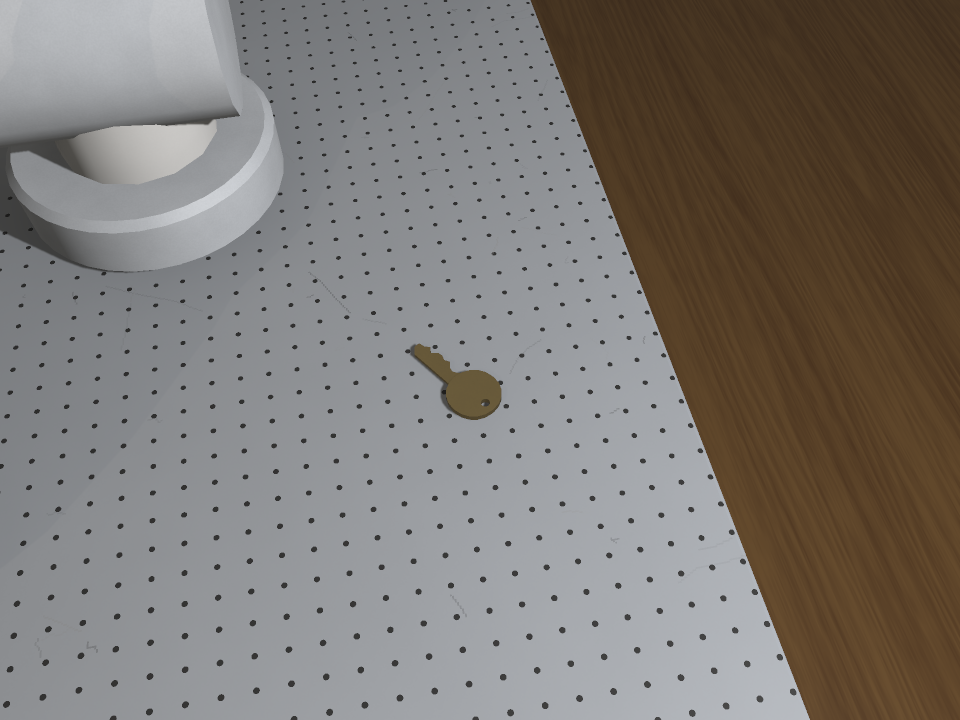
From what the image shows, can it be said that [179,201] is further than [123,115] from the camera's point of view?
Yes

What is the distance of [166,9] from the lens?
0.362 metres

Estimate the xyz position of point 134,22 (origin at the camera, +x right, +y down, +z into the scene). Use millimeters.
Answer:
(-138, -135, 362)

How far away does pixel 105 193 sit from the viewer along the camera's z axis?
0.432 meters

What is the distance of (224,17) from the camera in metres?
0.425

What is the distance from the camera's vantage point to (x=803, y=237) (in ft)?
5.107

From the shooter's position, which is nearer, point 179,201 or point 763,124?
point 179,201

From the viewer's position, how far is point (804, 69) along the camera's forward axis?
1.820 m

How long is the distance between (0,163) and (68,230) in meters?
0.109

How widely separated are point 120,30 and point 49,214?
4.22 inches

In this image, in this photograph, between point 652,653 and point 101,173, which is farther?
point 101,173

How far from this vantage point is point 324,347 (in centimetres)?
42.1

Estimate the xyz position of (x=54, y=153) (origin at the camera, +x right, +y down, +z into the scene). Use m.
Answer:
(-0.210, -0.102, 0.448)

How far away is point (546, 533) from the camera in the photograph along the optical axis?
1.202 ft

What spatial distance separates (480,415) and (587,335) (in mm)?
68

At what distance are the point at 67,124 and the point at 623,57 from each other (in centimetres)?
161.3

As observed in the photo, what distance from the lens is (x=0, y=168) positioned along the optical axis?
1.618 feet
